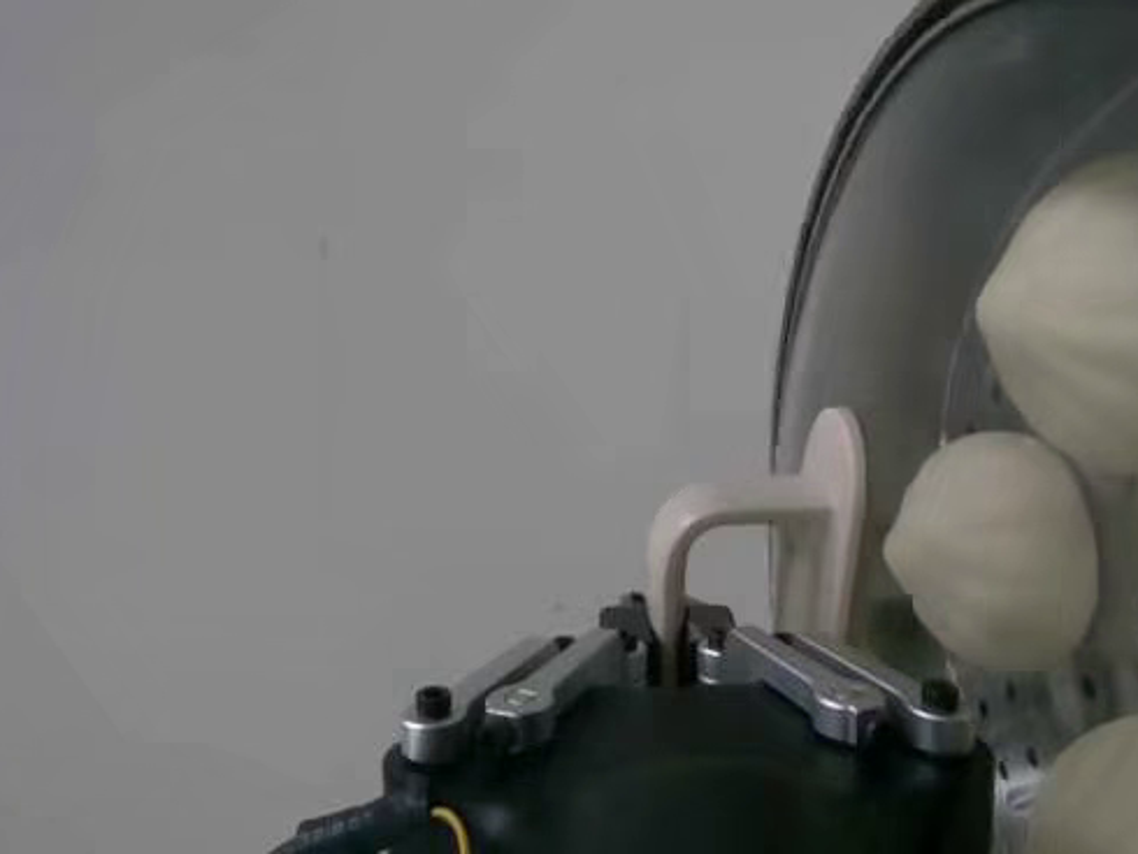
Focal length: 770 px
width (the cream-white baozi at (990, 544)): 64 millimetres
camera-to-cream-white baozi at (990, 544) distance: 228 millimetres
